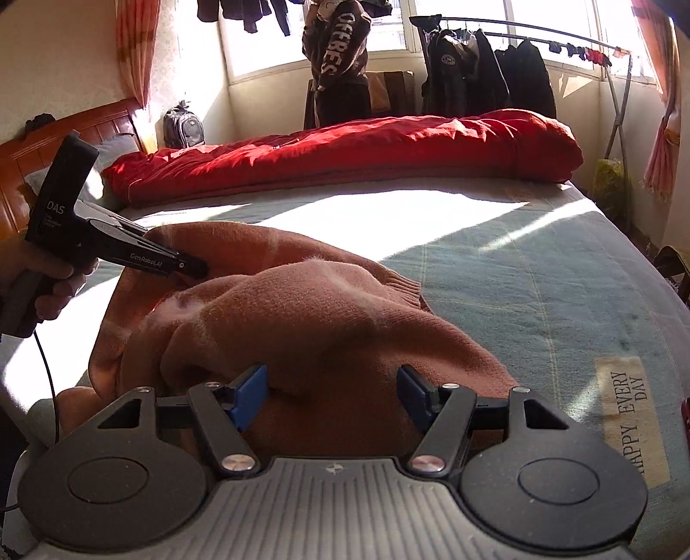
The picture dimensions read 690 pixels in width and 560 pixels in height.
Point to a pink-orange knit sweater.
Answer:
(302, 310)

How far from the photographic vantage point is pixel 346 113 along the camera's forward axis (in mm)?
1259

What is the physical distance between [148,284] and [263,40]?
2.827 metres

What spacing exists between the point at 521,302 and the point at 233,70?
3.007 m

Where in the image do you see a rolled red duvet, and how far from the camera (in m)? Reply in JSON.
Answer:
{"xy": [345, 151], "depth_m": 0.830}

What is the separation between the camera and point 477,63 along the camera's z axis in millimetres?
1217

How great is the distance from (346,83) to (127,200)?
3.529ft

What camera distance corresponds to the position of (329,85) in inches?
46.09

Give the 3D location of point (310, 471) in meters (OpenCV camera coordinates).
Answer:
(-0.005, 0.034, 0.055)

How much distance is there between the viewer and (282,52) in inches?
81.77

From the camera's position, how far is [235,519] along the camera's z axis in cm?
4.1

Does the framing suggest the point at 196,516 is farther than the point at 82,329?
No

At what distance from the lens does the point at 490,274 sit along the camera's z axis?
410 mm

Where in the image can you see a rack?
[552, 41]

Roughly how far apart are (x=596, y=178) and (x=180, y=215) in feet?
8.397

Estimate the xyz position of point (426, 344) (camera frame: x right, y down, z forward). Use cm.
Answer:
(4.3, 2.3, 14.7)

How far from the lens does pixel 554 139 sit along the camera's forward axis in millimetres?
653

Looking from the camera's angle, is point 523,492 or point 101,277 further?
point 101,277

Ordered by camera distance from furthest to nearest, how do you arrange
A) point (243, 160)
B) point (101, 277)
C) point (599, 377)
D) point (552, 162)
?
point (243, 160) > point (552, 162) > point (101, 277) > point (599, 377)

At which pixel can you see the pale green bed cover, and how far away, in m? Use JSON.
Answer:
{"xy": [539, 267], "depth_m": 0.410}

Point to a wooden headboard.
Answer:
(26, 172)

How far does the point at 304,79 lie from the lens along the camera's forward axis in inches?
85.19
